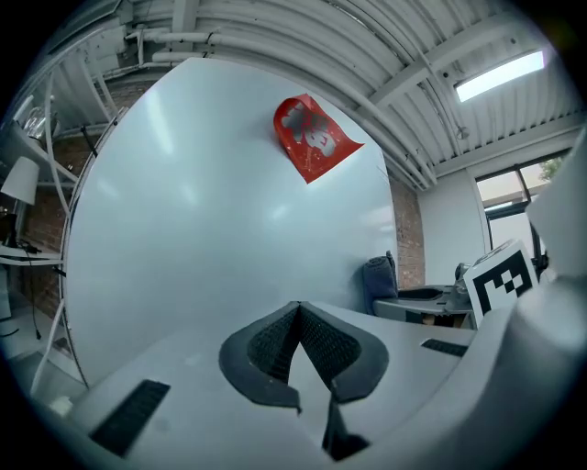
Q1. I'd like the distance from the camera to the spot at pixel <301, 164>.
A1. ~159 mm

Q2. Please determine whether the spot at pixel <168, 244> is closer to the camera than the spot at pixel <405, 184>.
A2. yes

Q3. Say which is nearer to the lens: the spot at pixel <348, 111> or the spot at pixel <387, 186>.
A3. the spot at pixel <387, 186>

Q4. Along the optical axis, what's the offset from the spot at pixel <230, 277> to the spot at pixel <330, 112>?
A4. ~110 mm

Q5. distance the spot at pixel <348, 111> and the spot at pixel <330, 112>
A5. ~1224 mm

Q6. How far do you reckon the spot at pixel <230, 277> is from the spot at pixel <405, 184>?
A6. ~2785 mm

